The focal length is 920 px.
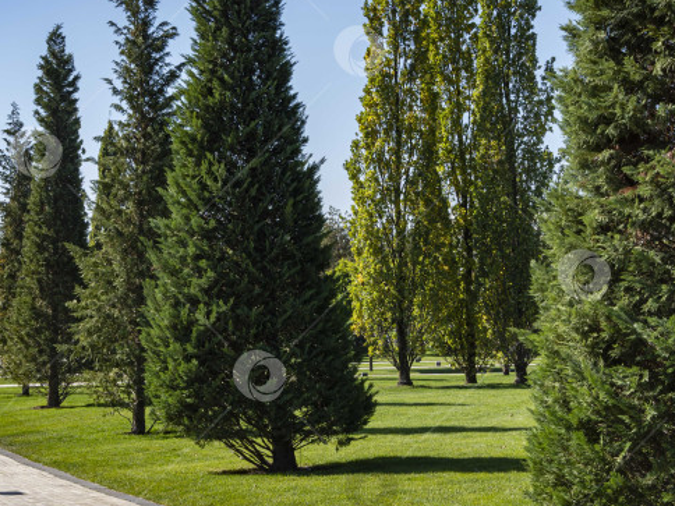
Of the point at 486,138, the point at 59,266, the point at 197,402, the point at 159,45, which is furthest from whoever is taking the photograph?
the point at 486,138

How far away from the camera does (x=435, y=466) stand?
16047 millimetres

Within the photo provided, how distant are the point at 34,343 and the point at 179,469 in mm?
17957

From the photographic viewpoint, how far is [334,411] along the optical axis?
15420mm

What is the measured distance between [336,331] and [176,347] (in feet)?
8.88

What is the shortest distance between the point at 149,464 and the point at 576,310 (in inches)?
433

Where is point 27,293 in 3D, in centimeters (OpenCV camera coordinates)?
(-1107, 145, 3283)

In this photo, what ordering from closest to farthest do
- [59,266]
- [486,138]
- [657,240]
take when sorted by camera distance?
[657,240], [59,266], [486,138]

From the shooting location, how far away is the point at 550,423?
8.64 metres

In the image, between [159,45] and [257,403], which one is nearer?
[257,403]

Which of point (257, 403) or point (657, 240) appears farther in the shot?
point (257, 403)

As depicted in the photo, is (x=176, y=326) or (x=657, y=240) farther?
(x=176, y=326)

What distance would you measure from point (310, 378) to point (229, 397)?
1391mm

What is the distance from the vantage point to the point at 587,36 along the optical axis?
8.99 m

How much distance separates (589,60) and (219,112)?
27.3 feet

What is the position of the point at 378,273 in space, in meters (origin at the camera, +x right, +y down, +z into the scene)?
(1.76, 0.90, 39.40)

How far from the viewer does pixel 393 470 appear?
51.9 feet

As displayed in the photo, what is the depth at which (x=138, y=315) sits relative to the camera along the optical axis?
2306 centimetres

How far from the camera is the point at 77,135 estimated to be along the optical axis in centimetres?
3478

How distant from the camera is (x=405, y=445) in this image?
63.6 feet

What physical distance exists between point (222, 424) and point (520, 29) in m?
31.1

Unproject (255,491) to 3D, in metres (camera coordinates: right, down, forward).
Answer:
(-1.24, 3.61, 13.81)

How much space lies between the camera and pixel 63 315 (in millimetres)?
32514
